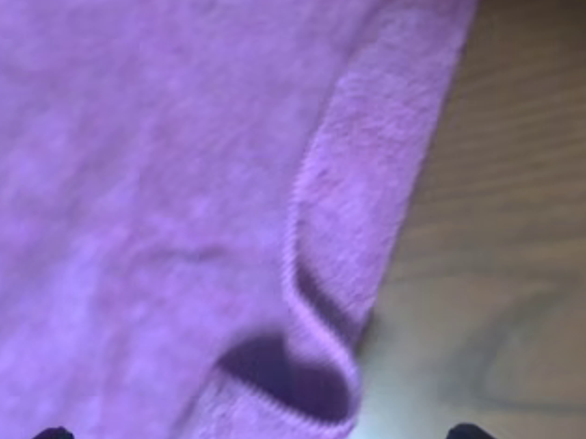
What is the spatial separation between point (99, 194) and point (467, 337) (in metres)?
0.159

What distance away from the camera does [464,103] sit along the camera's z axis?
225 millimetres

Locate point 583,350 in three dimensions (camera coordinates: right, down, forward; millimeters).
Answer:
(108, 49, 230)

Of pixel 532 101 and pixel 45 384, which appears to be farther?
pixel 45 384

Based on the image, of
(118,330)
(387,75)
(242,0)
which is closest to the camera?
(387,75)

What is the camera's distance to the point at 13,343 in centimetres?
26.2

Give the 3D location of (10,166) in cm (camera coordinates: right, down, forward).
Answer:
(-12.1, -2.3, 25.2)

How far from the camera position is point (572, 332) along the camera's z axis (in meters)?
0.230

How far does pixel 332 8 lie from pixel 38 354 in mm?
192

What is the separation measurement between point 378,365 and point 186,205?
0.100m

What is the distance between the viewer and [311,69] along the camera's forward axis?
230mm

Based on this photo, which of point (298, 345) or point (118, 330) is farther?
point (118, 330)

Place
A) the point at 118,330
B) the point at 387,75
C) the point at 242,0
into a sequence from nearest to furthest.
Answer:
the point at 387,75 → the point at 242,0 → the point at 118,330

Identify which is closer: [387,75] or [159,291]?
[387,75]

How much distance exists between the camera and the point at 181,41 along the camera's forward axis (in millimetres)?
236

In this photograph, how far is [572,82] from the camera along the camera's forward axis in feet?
0.721

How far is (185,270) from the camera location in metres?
0.247

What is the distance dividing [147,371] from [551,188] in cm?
17.6

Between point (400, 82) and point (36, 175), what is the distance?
15.3 cm

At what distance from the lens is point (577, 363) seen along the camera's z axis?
231 millimetres

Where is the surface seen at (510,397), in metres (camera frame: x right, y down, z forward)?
(0.084, 0.069, 0.236)

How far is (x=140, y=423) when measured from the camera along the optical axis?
0.852 ft

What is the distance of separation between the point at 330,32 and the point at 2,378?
0.207 meters
